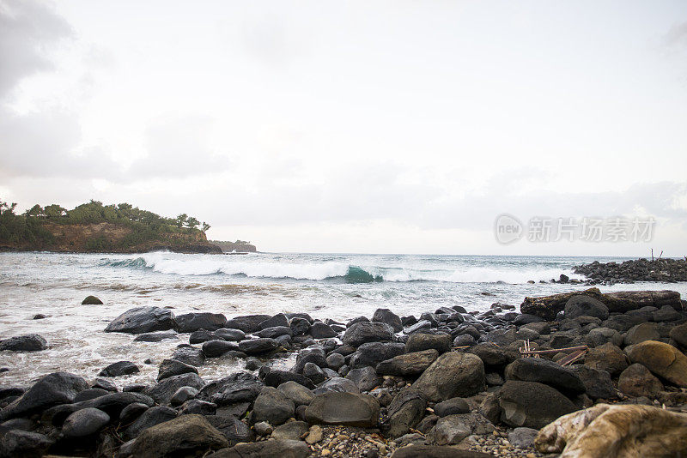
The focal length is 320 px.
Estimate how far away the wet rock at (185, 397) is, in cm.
367.4
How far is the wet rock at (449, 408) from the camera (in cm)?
306.8
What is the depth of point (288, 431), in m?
2.904
